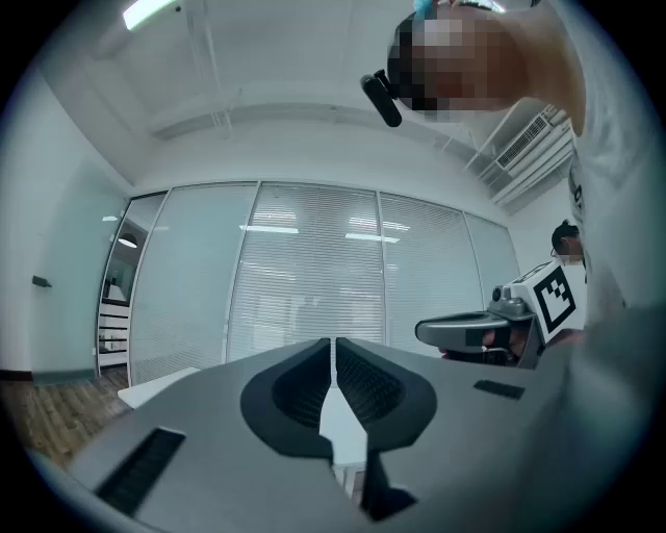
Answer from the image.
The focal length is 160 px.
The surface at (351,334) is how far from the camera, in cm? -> 100cm
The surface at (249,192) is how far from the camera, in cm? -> 131cm
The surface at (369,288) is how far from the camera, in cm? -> 113cm
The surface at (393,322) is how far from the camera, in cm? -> 105cm
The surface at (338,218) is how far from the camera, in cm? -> 134cm
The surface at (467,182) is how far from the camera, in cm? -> 203cm
